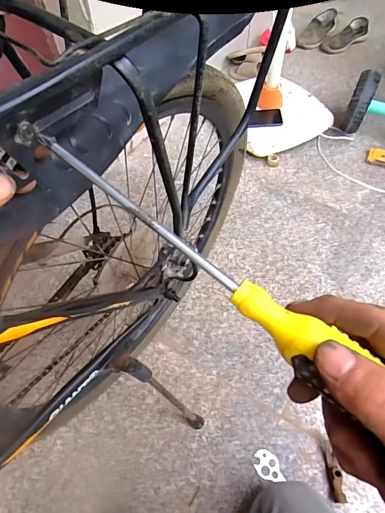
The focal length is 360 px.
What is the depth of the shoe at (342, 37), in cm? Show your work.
Opposite edges: (321, 51), (368, 19)
Real size across the view ≈ 24.1 cm
Apparent size = sqrt((368 - 321)^2 + (51 - 19)^2) = 57 px
Depth = focal length * real size / apparent size = 360 * 24.1 / 57 = 152.2 cm
